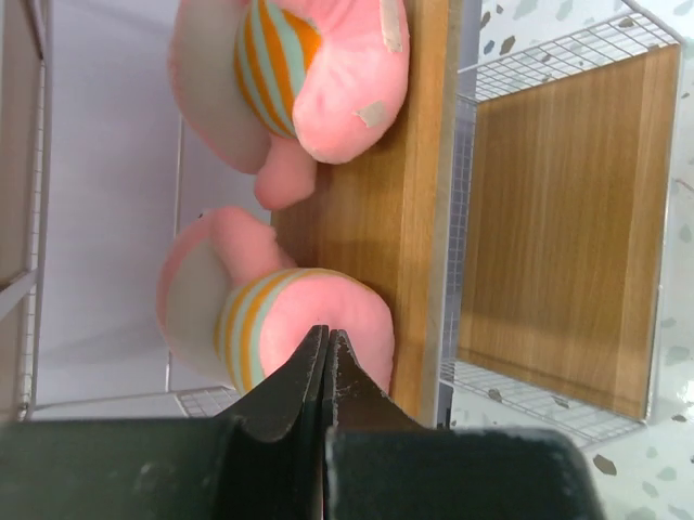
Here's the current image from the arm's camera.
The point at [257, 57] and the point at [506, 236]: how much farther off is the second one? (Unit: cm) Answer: 24.1 centimetres
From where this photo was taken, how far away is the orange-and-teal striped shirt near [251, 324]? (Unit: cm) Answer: 16.8 centimetres
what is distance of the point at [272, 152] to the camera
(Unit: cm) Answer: 23.1 centimetres
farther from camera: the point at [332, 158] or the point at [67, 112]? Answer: The point at [67, 112]
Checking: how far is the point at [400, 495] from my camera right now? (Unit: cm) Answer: 3.0 centimetres
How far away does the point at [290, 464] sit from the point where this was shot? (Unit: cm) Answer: 4.9 centimetres
